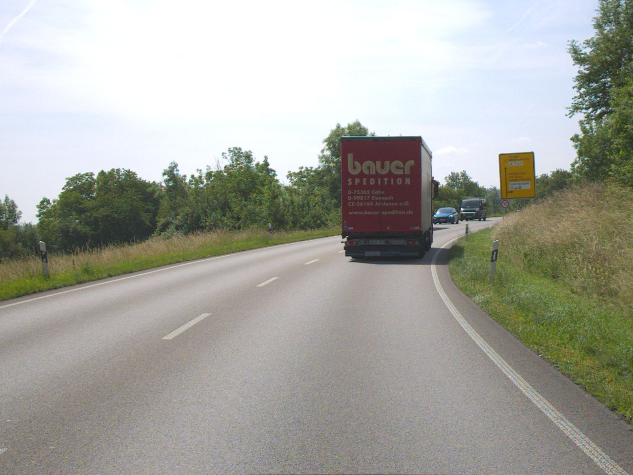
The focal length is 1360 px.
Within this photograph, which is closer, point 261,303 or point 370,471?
point 370,471

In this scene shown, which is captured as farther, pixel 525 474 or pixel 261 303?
pixel 261 303

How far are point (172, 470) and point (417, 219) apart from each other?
112 feet

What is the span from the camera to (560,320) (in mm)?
18437

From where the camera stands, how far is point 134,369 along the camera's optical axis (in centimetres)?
1330

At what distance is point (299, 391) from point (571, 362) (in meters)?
3.72

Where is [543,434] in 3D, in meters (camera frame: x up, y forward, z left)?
(-1.39, 9.62, -1.61)

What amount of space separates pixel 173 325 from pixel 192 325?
0.25 m

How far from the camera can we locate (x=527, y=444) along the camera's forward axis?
29.8 ft

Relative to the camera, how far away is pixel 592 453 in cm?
885

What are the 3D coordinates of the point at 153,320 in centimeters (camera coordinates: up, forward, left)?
(-117, 1924, 230)

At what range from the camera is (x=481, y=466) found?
27.1ft

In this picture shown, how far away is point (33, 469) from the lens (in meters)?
8.12

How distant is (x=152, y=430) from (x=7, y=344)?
6.84 metres

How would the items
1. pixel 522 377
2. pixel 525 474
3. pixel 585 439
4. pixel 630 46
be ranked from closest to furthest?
pixel 525 474, pixel 585 439, pixel 522 377, pixel 630 46

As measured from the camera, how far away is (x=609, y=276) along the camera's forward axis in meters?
24.0

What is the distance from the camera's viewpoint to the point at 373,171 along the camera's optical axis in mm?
41988

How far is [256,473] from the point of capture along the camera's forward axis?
8003mm

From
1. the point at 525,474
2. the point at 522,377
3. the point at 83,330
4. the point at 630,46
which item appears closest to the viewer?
the point at 525,474

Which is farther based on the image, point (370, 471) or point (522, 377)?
point (522, 377)

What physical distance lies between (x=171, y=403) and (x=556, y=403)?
3160 millimetres

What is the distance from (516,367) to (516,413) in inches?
123

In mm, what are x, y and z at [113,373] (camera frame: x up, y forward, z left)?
(-1283, 12883, 1925)
